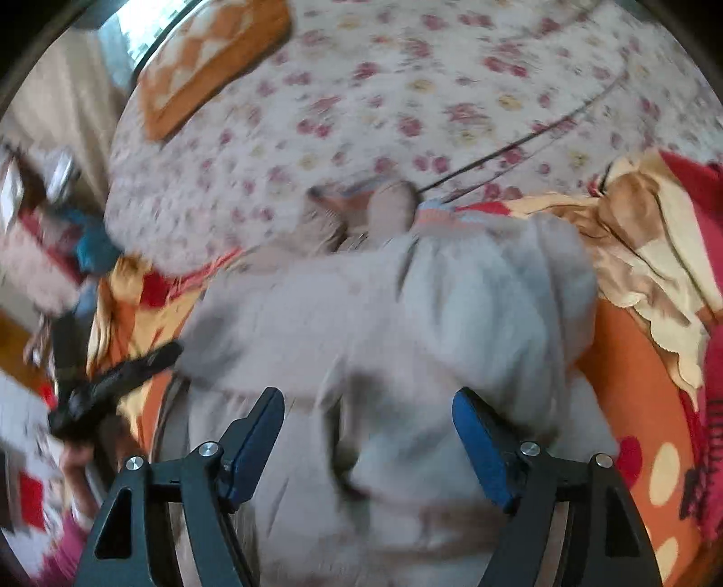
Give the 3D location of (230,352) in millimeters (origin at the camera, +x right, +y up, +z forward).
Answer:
(-144, -35, 275)

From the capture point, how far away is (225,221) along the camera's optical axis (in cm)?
42.0

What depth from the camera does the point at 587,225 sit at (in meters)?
0.204

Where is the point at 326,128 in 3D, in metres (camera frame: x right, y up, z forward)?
(-0.049, 0.245, 0.292)

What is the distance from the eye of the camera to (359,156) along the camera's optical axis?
0.964 feet

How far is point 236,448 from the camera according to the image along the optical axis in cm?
7.3

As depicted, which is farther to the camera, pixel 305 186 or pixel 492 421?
pixel 305 186

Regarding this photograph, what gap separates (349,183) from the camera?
0.313 m

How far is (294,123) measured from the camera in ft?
0.994

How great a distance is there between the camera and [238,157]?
35.6cm

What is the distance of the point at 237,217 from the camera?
40.7 centimetres

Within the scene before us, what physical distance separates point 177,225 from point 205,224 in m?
0.117

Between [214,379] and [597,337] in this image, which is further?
[214,379]

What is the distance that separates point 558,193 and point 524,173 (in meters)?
0.048

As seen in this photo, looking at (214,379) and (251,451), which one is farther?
(214,379)

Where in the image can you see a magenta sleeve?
(68, 542)

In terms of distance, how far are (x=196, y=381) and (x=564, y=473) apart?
1.083 feet

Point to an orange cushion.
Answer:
(212, 59)

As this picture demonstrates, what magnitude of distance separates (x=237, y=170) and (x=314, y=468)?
428mm
